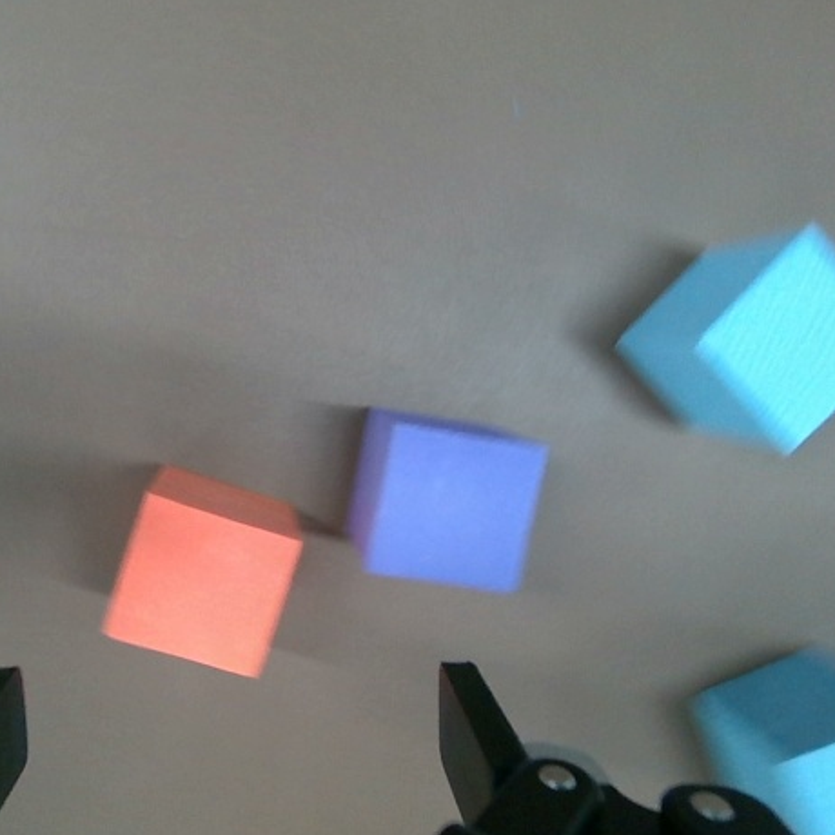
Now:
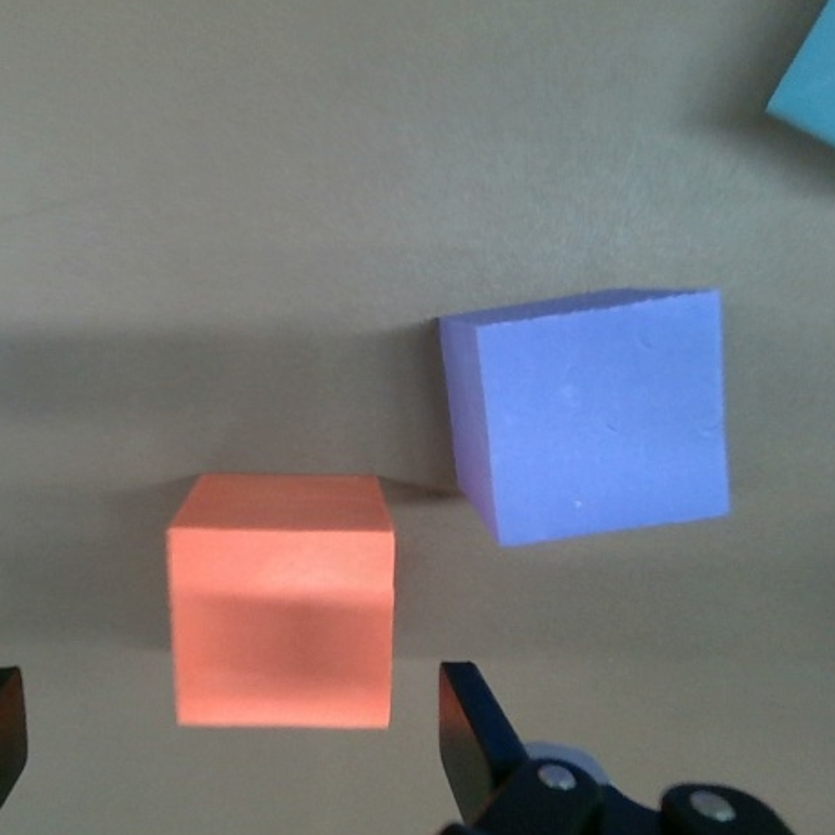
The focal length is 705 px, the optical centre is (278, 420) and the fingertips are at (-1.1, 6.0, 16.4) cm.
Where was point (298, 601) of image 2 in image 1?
[221, 571]
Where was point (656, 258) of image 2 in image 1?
[522, 416]
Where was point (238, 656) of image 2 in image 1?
[164, 597]
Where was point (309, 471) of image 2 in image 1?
[244, 486]
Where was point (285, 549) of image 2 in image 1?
[223, 531]
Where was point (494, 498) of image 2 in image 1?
[371, 539]
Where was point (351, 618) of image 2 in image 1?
[254, 593]
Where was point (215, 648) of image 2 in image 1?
[149, 587]
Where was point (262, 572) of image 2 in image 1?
[202, 543]
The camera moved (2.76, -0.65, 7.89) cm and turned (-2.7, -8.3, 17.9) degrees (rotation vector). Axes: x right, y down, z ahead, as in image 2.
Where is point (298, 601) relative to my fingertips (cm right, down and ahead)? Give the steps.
In image 1: (221, 571)
Lens distortion: small
With the camera's turn undone = (221, 571) rotated by (2.7, 8.3, -17.9) degrees = (366, 532)
Disparity in y = 532 - 601 = -69 px
Pixels from centre = 532 - 420 = 112 px
Depth = (focal length · move down - pixels from centre · move ahead) / disparity = (705 · (-0.65) - 112 · 7.89) / (-69) = (-458.25 - 883.68) / (-69) = -1341.93 / (-69) = 19.4 cm
Right of the camera = (x - centre x) · depth / focal length = (298 - 278) · 19.4 / 705 = 0.6 cm
Down from the camera = (y - centre y) · depth / focal length = (601 - 420) · 19.4 / 705 = 5.0 cm
From the fingertips = (right, down, depth) - fingertips = (0.6, 5.0, 19.4) - (-1.1, 6.0, 16.4) = (1.7, -1.0, 3.0) cm
Would closing now pinch that exact spot? no
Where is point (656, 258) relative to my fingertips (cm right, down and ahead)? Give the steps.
In image 1: (522, 416)
Lens distortion: small, but there's too little parallax to triangulate reliably
Depth ≈ 22.5 cm
Right of the camera = (x - centre x) · depth / focal length = (656 - 278) · 22.5 / 705 = 12.1 cm
Down from the camera = (y - centre y) · depth / focal length = (258 - 420) · 22.5 / 705 = -5.2 cm
From the fingertips = (right, down, depth) - fingertips = (12.1, -5.2, 22.5) - (-1.1, 6.0, 16.4) = (13.2, -11.2, 6.1) cm
Would closing now pinch that exact spot? no
